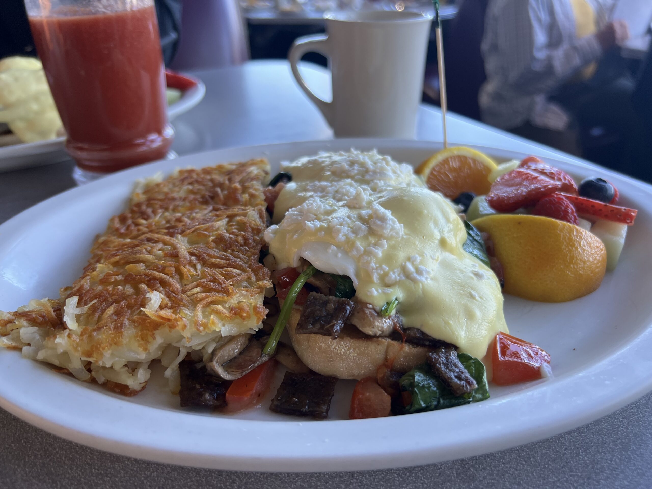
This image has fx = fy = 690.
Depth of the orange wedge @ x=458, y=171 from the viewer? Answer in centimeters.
42.8 cm
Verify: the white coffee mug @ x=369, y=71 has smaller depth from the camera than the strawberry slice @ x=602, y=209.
no
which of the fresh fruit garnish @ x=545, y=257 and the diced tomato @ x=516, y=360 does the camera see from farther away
the fresh fruit garnish
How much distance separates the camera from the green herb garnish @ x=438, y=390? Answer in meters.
0.283 m
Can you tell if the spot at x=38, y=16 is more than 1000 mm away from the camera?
no
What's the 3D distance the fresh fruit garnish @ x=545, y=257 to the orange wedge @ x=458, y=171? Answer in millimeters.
101 mm
